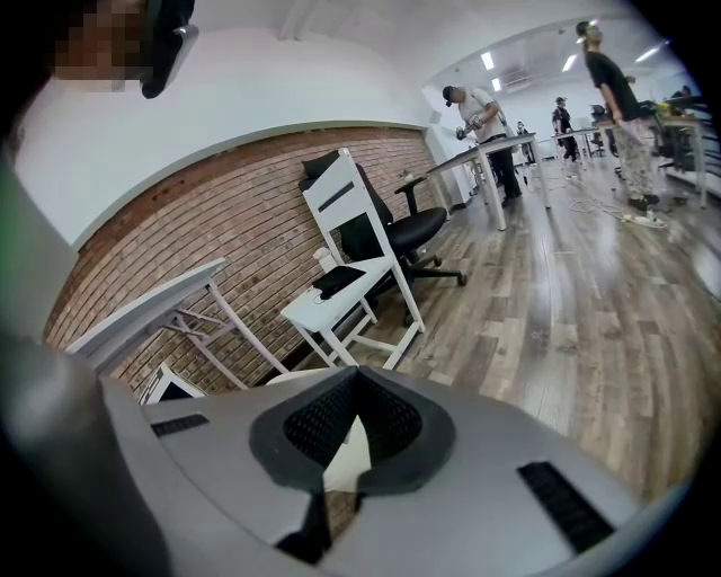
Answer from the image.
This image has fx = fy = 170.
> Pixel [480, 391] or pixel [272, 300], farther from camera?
pixel [272, 300]
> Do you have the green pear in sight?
nope
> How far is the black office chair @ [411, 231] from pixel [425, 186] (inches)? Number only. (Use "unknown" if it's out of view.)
67.1
